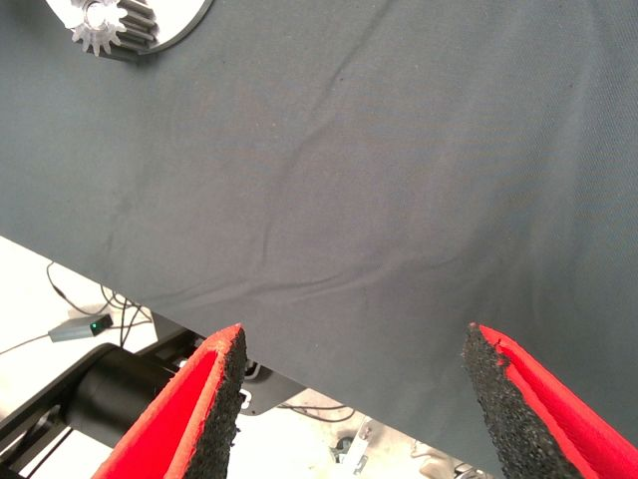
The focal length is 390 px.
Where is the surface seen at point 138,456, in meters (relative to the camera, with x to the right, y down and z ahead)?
(-0.030, 0.034, 0.062)

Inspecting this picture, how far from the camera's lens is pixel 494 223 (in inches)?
9.15

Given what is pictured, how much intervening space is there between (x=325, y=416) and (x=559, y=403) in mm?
1343

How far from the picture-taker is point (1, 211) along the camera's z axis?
30.9cm

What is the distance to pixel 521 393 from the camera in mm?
74

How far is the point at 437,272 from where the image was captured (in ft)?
0.81

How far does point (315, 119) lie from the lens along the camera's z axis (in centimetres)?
23.8

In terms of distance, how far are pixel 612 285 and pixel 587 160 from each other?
7.8 centimetres

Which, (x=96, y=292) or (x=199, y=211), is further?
(x=96, y=292)

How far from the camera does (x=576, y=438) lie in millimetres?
66

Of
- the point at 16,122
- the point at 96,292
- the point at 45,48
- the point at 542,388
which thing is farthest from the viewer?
the point at 96,292

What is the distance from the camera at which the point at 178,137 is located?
259 millimetres

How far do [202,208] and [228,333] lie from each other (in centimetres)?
19.5

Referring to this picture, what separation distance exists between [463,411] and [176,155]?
0.882ft

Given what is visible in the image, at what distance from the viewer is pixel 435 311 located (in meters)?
0.26

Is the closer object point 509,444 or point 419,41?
point 509,444

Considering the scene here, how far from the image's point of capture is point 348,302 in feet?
0.88

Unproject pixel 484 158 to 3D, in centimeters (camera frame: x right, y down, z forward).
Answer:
(9.5, -5.2, 22.4)

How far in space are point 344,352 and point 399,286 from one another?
6.5 centimetres

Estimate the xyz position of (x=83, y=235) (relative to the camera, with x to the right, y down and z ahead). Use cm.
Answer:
(-18.7, -0.9, 29.8)

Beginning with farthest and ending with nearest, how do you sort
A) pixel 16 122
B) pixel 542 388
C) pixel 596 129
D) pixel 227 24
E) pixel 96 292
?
pixel 96 292, pixel 16 122, pixel 227 24, pixel 596 129, pixel 542 388

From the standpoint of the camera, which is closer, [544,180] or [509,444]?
[509,444]

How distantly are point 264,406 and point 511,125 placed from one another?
1.04 m
